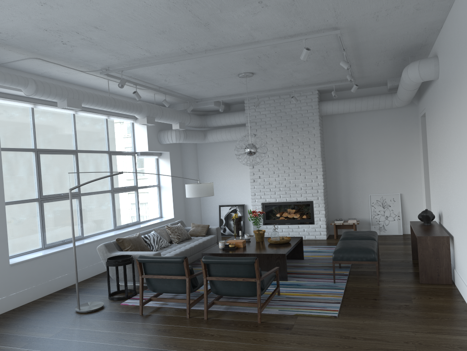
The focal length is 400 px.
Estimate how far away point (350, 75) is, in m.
6.421
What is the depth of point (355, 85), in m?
7.314
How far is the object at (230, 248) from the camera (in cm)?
635.6
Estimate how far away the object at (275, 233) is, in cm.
664.6
